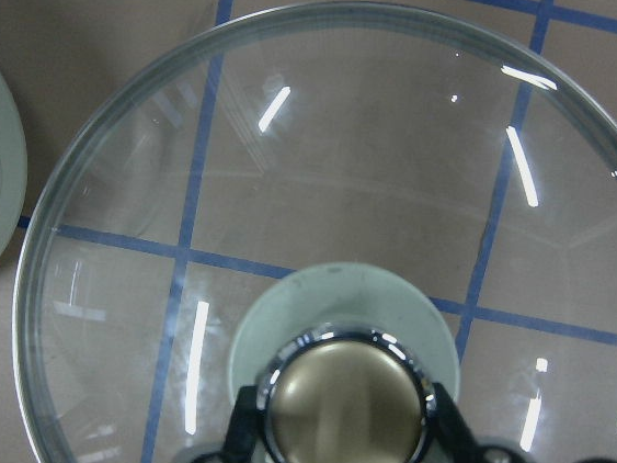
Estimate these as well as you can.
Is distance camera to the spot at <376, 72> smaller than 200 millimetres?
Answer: No.
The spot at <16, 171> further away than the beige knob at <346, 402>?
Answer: Yes.
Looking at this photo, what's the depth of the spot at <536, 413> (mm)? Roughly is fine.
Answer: About 431 millimetres.
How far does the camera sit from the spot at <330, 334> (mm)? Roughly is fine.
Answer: About 143 millimetres.
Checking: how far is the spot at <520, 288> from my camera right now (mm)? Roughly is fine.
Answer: About 415 millimetres.
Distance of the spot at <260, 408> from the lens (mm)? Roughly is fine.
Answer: About 142 millimetres.
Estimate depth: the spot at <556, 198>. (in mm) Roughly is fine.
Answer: About 395 millimetres.
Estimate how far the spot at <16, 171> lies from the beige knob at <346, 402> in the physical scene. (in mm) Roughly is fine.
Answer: About 315 millimetres.
